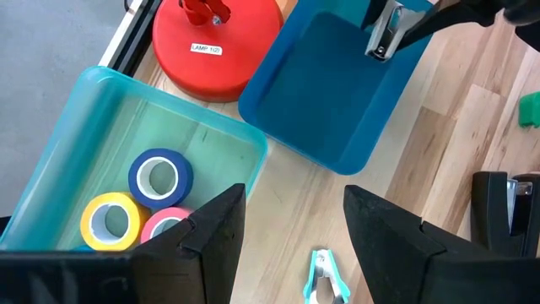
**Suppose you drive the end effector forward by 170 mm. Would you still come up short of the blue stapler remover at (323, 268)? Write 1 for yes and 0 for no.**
0

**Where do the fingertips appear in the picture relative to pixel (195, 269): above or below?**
Above

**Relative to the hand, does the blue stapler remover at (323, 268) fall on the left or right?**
Right

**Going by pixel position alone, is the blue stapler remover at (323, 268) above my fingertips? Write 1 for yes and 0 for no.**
0

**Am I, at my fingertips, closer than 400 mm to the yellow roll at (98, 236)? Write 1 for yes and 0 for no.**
1

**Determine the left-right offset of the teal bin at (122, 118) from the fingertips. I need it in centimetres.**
Left by 18.0 cm

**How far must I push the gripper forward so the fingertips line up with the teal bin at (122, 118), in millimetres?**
207 mm

